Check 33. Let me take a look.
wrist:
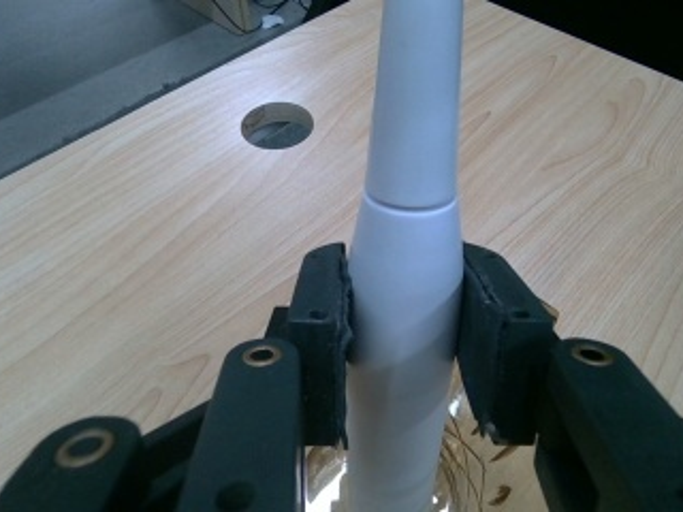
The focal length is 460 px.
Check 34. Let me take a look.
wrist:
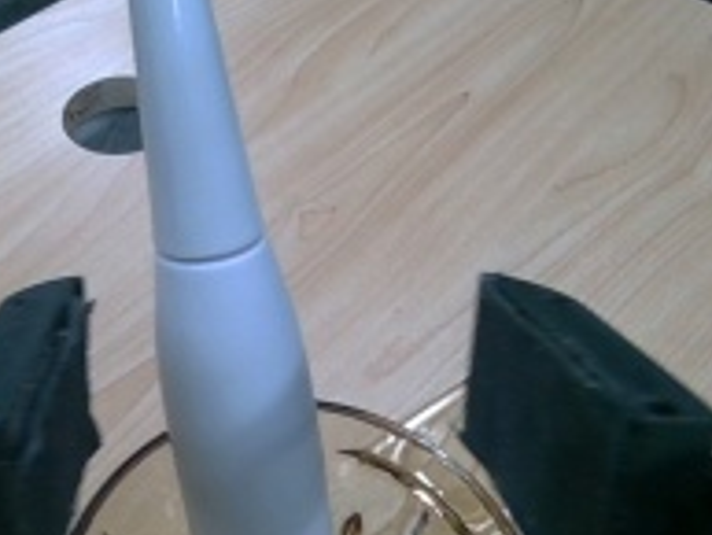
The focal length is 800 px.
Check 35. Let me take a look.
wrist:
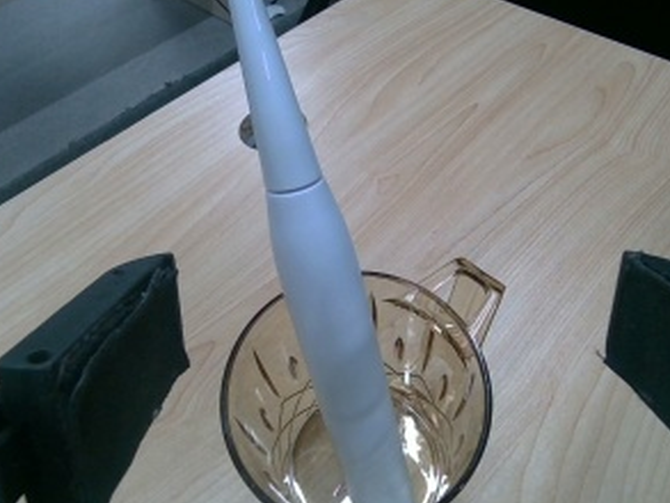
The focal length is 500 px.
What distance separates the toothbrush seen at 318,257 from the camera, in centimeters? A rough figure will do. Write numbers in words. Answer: Thirteen centimetres
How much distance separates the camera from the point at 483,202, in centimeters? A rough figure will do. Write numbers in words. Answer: Thirty-one centimetres
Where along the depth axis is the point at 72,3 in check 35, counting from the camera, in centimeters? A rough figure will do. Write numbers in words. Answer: One hundred sixty-nine centimetres
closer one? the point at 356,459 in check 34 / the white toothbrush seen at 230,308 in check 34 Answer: The white toothbrush seen at 230,308 in check 34
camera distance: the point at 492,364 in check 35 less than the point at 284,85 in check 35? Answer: No
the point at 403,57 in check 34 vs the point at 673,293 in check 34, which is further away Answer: The point at 403,57 in check 34
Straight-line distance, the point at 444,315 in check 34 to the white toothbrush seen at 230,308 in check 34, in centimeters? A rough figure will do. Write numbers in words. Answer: Eighteen centimetres
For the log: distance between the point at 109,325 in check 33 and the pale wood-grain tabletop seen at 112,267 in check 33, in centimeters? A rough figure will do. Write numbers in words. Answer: Four centimetres
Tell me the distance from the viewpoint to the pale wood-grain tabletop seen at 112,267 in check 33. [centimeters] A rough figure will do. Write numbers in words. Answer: Twenty-five centimetres
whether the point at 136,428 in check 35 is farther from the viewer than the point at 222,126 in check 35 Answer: No
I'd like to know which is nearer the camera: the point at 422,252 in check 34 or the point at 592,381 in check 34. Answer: The point at 592,381 in check 34
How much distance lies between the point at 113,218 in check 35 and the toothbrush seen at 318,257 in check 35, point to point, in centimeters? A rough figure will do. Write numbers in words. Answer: Twenty-three centimetres
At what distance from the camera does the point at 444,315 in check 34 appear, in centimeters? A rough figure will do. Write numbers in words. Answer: Twenty-nine centimetres
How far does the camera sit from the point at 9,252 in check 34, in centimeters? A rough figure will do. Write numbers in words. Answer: Twenty-eight centimetres
